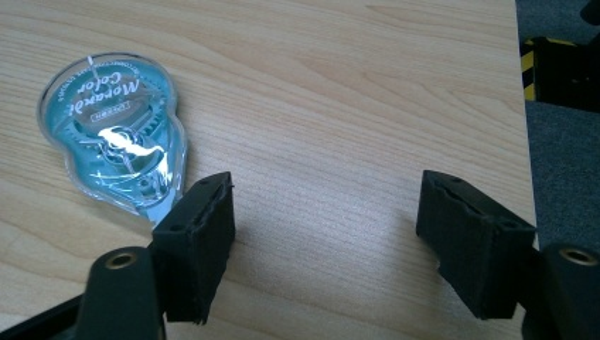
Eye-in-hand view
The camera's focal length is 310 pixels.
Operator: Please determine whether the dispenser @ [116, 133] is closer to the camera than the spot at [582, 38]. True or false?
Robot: True
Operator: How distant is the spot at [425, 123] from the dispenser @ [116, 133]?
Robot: Approximately 0.125 metres
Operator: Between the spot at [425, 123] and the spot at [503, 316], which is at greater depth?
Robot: The spot at [425, 123]
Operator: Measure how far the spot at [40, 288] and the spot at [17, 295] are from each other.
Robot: Approximately 0.006 metres
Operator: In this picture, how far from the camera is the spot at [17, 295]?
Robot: Approximately 0.097 metres
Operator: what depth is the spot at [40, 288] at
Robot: Approximately 0.098 metres
